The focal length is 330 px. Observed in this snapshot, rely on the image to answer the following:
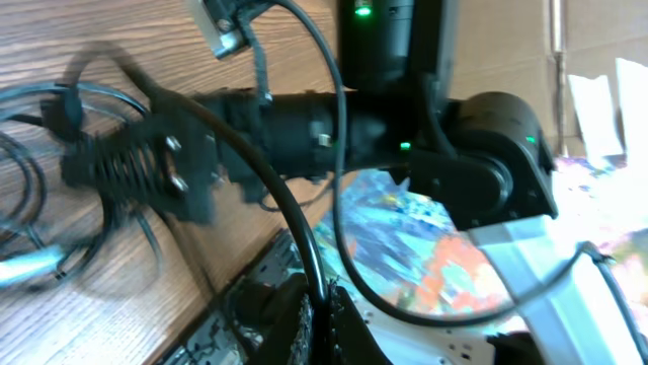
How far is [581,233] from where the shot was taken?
772 mm

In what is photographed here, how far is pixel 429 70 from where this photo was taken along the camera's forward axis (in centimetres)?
19.0

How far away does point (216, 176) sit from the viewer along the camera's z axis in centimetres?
18.3

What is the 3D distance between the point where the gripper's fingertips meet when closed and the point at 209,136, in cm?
11.4

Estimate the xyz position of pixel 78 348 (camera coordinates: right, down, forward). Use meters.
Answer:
(-0.258, 0.173, 0.341)

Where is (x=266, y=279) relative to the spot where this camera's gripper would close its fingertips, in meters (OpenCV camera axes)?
(-0.094, 0.124, 0.443)

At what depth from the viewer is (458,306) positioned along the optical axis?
1074 millimetres

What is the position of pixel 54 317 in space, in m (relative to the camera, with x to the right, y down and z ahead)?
(-0.270, 0.134, 0.324)

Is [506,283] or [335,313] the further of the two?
[506,283]

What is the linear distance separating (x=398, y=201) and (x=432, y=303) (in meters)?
0.413

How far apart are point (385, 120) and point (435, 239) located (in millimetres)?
851

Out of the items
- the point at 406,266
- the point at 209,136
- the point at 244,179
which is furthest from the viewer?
the point at 406,266

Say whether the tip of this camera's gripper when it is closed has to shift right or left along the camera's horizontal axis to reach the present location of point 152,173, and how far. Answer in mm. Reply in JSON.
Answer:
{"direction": "left", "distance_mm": 93}

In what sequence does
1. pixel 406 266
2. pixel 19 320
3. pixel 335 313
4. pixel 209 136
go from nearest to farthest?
pixel 335 313 → pixel 209 136 → pixel 19 320 → pixel 406 266

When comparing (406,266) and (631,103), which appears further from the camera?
(406,266)

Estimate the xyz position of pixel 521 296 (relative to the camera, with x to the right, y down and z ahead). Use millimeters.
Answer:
(136, 78, 225)

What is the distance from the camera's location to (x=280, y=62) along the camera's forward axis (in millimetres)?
619

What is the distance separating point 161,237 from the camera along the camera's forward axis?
0.419 meters

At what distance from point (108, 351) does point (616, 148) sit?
900 millimetres

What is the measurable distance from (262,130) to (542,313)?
0.226m

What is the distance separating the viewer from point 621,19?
21.68 inches

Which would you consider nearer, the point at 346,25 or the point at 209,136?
the point at 209,136

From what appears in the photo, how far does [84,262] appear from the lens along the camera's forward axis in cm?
34.7

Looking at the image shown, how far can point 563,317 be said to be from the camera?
0.218 meters

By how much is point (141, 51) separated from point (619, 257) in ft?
3.381

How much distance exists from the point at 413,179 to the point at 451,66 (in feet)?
0.241

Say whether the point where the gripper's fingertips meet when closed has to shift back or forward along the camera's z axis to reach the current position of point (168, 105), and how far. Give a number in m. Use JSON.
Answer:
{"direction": "forward", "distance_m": 0.070}
